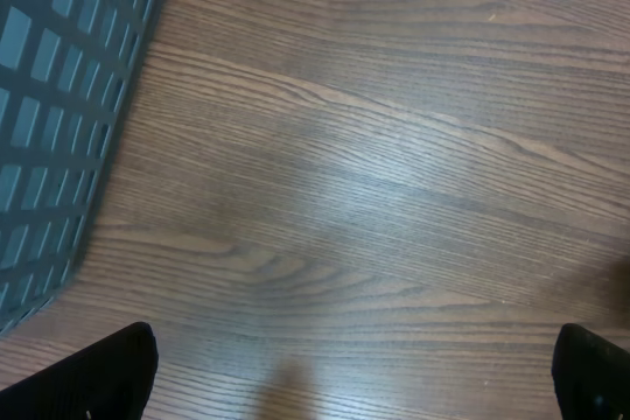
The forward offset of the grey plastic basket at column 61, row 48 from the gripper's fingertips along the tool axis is 148 mm.
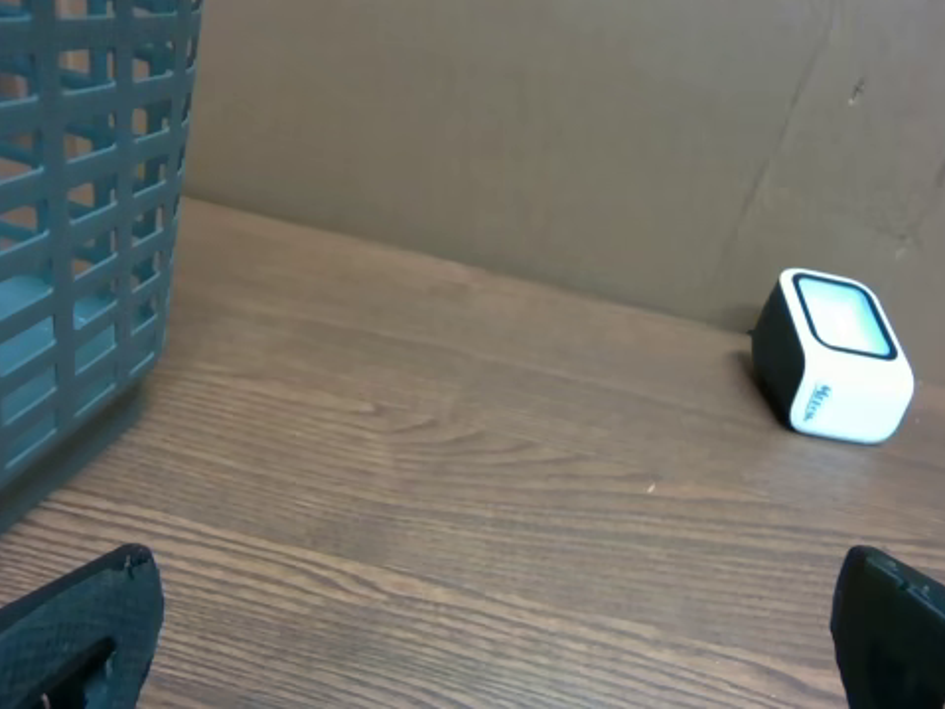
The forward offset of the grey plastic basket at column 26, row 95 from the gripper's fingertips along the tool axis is 138 mm.
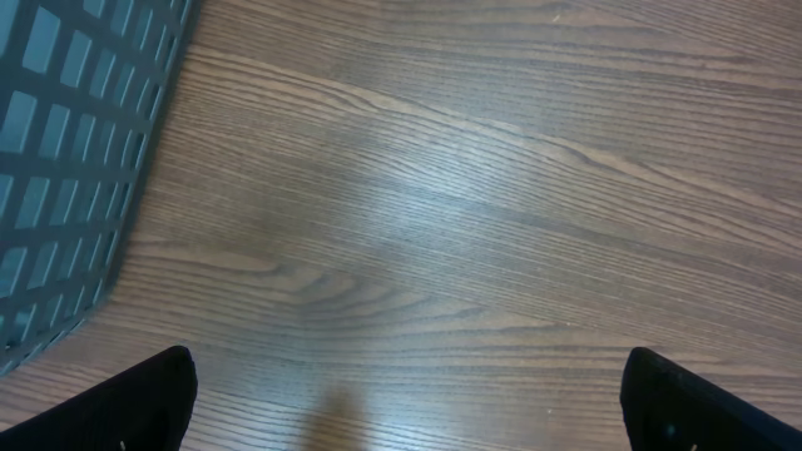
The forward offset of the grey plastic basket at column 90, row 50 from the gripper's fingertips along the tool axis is 147 mm.
